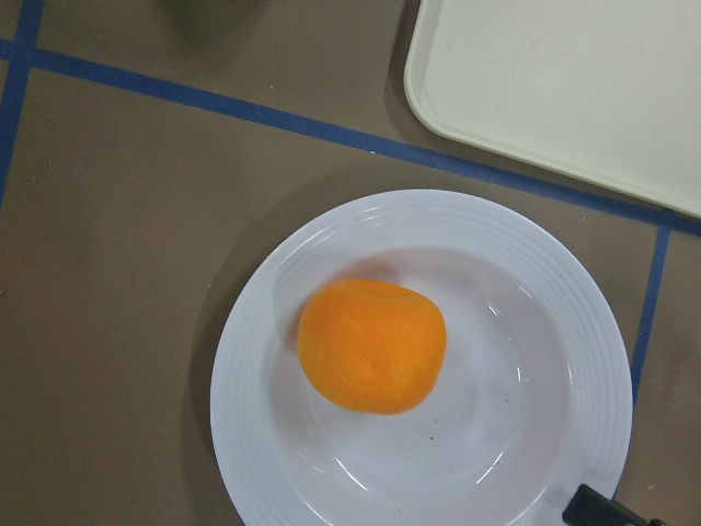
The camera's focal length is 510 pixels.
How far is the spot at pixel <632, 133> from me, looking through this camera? roughly 0.332 m
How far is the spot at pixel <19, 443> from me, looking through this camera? roughly 0.269 m
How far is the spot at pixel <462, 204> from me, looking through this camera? roughly 0.281 m
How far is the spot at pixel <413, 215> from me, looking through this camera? roughly 0.277 m
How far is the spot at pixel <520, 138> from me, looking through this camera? roughly 0.316 m
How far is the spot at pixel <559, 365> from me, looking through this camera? roughly 0.318 m
